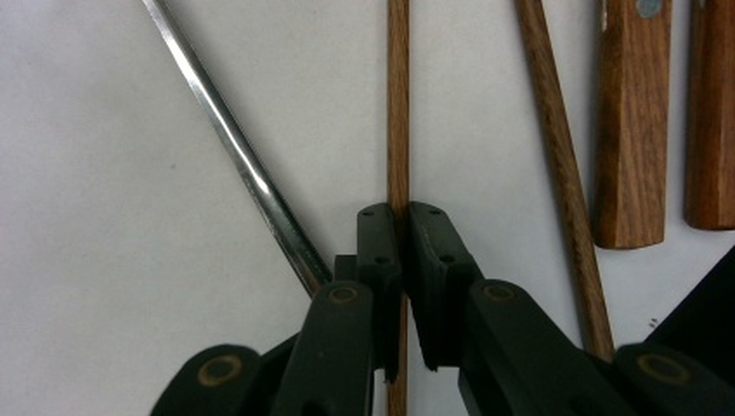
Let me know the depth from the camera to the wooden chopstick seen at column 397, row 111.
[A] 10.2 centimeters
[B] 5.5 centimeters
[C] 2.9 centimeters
A

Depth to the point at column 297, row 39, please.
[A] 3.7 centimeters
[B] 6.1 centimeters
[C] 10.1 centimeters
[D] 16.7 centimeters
C

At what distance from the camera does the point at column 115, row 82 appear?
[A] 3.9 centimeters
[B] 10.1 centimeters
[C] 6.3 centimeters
B

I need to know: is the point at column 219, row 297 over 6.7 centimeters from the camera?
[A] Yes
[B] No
A

